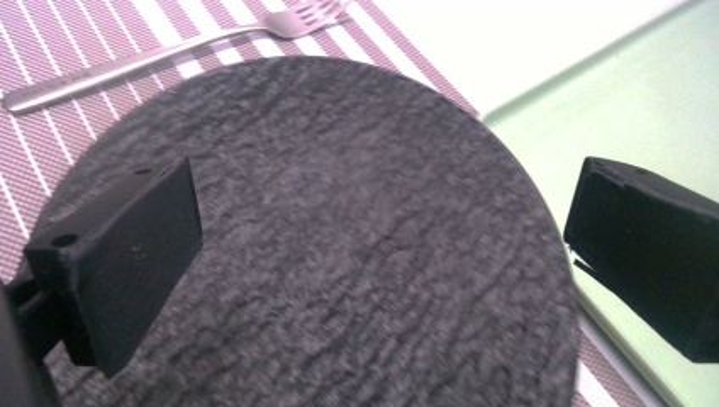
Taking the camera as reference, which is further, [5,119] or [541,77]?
[541,77]

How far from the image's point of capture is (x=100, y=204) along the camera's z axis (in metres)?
0.065

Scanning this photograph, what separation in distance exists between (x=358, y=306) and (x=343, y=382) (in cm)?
2.9

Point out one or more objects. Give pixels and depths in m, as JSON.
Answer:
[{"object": "plate", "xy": [339, 236], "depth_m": 0.162}]

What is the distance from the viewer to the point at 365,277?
15.7cm

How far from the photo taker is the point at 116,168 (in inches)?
5.76

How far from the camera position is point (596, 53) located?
0.254m

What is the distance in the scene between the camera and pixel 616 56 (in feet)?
0.859

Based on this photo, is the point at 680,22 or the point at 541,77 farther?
the point at 680,22

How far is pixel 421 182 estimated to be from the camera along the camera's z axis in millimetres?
176

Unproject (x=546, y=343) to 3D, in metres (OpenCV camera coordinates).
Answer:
(0.075, 0.056, 0.147)

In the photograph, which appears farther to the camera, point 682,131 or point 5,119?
point 682,131

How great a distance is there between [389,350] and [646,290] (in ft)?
0.309

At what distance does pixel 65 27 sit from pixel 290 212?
0.160m

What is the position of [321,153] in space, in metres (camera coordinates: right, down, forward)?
(-0.018, -0.024, 0.174)

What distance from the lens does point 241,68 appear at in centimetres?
17.3

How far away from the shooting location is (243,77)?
0.566ft

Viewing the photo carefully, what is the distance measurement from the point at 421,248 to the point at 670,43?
27.4 centimetres
